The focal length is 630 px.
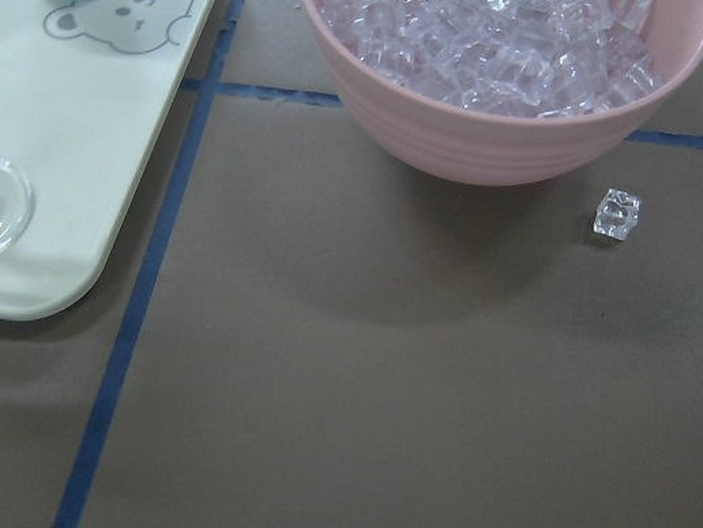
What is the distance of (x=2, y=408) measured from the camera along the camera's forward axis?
0.288 metres

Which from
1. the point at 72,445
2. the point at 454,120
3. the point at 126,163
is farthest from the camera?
the point at 126,163

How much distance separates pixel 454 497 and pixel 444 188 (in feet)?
0.538

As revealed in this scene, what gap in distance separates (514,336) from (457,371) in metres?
0.035

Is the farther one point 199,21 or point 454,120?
point 199,21

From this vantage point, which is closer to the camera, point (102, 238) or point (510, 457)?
point (510, 457)

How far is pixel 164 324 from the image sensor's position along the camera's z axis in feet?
1.015

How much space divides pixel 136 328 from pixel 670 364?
0.258 metres

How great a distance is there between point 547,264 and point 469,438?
0.103 meters

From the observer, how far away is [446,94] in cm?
31.4

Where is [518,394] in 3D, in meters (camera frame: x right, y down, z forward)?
(0.078, 0.061, 0.293)

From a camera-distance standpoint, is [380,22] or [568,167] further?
[380,22]

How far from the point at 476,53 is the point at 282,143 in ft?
0.388

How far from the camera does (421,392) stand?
0.293 m

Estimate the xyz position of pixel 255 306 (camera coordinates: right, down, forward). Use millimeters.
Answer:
(-47, 21, 314)

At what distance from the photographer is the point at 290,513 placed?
267mm

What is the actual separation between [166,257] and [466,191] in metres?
0.164

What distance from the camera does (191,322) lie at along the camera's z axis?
31.0cm

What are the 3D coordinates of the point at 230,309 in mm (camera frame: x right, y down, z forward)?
(-59, 22, 313)

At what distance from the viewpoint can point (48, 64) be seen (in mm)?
393

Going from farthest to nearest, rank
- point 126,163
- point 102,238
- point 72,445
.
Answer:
point 126,163 > point 102,238 > point 72,445

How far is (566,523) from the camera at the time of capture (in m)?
0.265

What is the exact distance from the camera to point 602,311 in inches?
12.42
